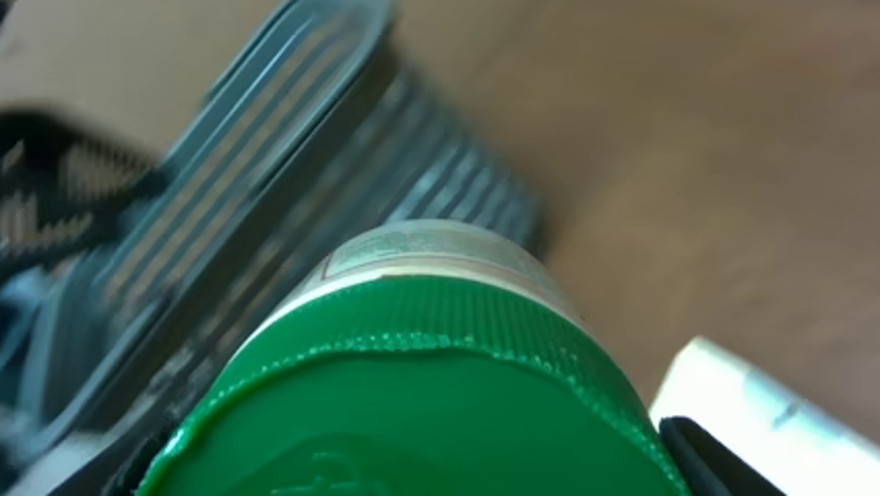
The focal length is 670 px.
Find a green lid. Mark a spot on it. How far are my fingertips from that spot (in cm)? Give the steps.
Where the fingertips would meet: at (436, 452), depth ≈ 9.5 cm
Green lid: at (418, 443), depth ≈ 6.5 cm
Forward = object depth − fingertip depth = 6.5 − 9.5 = -3.0 cm
Right of the fingertips ≈ -0.2 cm
Down from the fingertips ≈ -1.2 cm
Straight-line distance = √(forward² + right² + down²) = √((-3.0)² + (-0.2)² + (-1.2)²) = 3.2 cm
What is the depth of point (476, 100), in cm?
88.6
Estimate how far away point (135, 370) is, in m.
0.468
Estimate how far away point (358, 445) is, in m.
0.066
